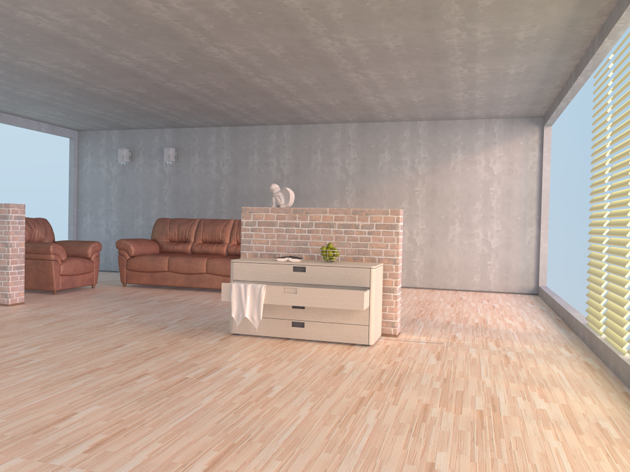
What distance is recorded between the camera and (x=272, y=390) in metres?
2.99

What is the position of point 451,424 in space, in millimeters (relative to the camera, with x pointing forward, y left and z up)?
(2537, -634, -877)

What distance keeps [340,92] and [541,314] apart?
11.0 ft

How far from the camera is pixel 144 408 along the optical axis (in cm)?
266

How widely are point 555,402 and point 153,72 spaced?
486 centimetres

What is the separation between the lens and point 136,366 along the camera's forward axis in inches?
134

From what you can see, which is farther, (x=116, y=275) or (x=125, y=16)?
(x=116, y=275)

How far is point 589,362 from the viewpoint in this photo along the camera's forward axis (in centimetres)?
378

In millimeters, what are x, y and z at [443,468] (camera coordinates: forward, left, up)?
(2070, -487, -884)

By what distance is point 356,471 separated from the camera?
6.65 feet

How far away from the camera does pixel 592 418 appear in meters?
2.66

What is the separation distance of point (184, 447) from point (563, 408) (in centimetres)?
190

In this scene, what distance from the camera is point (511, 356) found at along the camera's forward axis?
3907mm

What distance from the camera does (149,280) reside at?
732cm

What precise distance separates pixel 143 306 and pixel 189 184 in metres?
3.65

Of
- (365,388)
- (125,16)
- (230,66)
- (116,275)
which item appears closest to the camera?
(365,388)

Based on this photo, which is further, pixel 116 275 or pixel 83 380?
pixel 116 275

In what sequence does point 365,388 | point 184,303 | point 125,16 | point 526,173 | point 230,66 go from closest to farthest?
point 365,388 → point 125,16 → point 230,66 → point 184,303 → point 526,173

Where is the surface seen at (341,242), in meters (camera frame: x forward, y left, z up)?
(4.62, -0.23, -0.05)

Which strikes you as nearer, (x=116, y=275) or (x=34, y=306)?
(x=34, y=306)

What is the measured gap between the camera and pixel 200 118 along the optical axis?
8245mm

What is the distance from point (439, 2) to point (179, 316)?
3.54m

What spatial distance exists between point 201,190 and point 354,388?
652 cm
